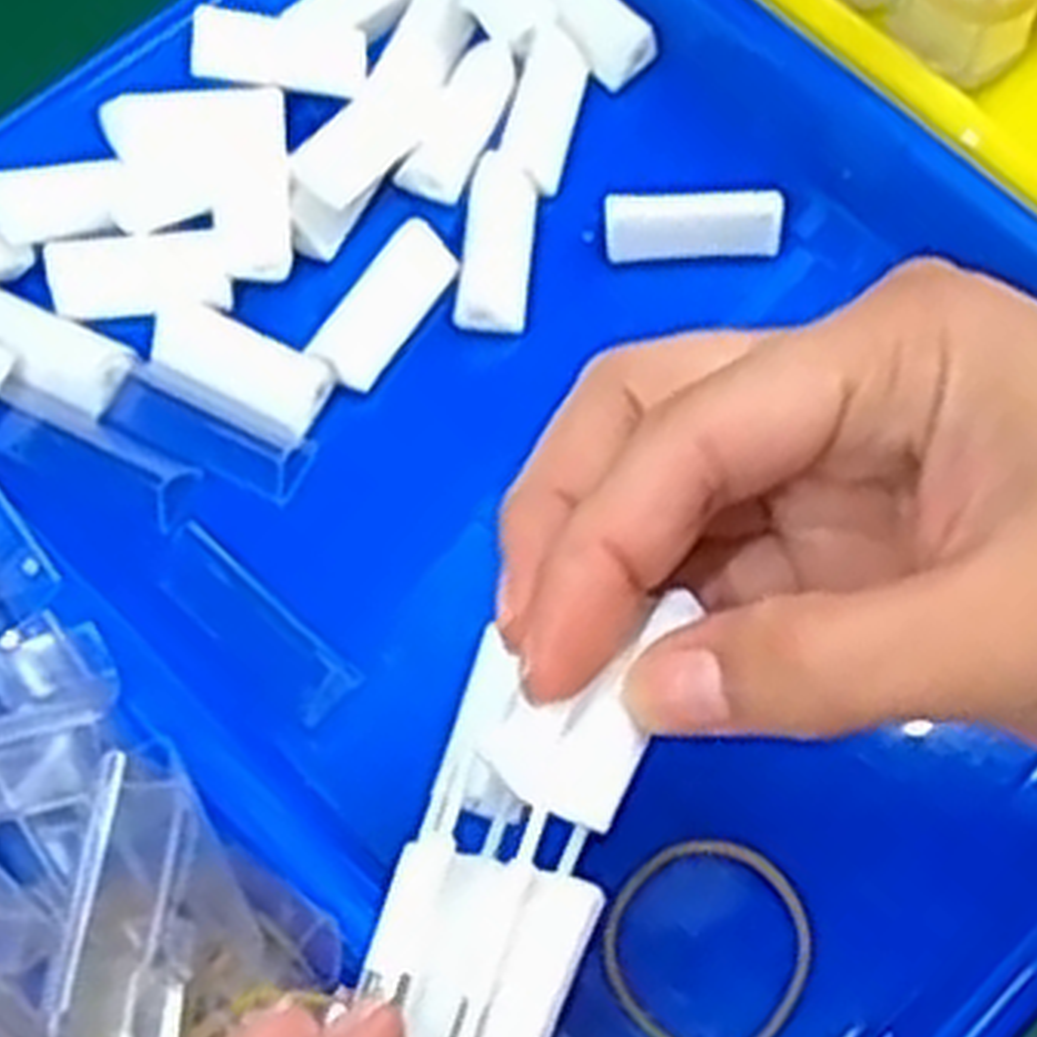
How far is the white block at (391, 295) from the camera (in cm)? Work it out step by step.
Edge pixels: (438, 234), (332, 375)
Actual size ~ 4.6 cm
Size in pixels = sqrt((438 - 332)**2 + (375 - 234)**2) = 176 px
Focal length ~ 1720 px
Distance = focal length * actual size / size in pixels = 1720 * 4.6 / 176 = 45.0 cm
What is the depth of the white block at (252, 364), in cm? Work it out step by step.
Edge pixels: (152, 330), (320, 412)
Actual size ~ 4.7 cm
Size in pixels = sqrt((320 - 152)**2 + (412 - 330)**2) = 187 px
Distance = focal length * actual size / size in pixels = 1720 * 4.7 / 187 = 43.2 cm
